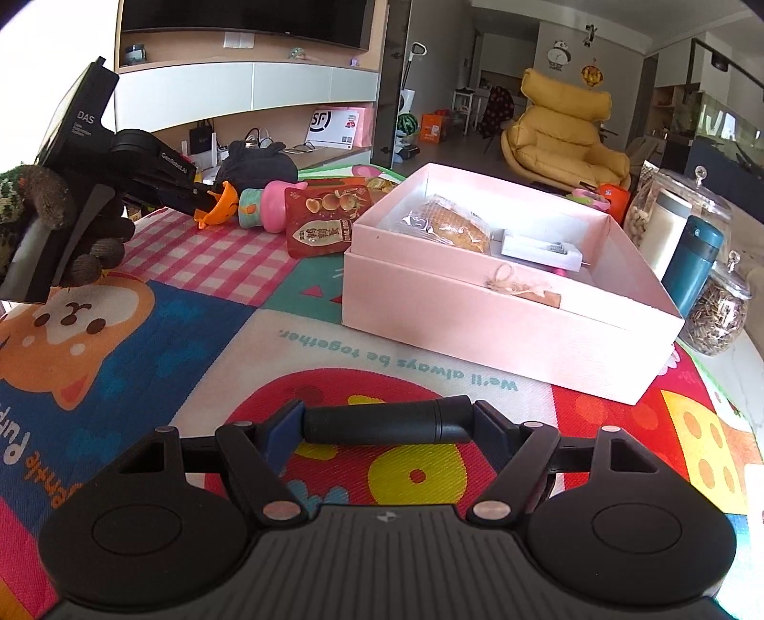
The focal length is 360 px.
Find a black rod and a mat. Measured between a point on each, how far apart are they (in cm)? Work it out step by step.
Black rod: pixel (387, 422), depth ~ 13.9 cm
Mat: pixel (143, 343), depth ~ 18.7 cm
Offset across the image ~ 15.7 cm
Depth offset = 18.7 - 13.9 = 4.8 cm
Total distance = sqrt(offset across the image**2 + depth offset**2) = sqrt(15.7**2 + 4.8**2) = 16.4 cm
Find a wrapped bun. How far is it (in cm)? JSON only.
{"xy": [451, 224], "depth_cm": 26.9}
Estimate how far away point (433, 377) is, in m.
0.196
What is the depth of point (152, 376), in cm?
17.0
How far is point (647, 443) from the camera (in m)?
0.163
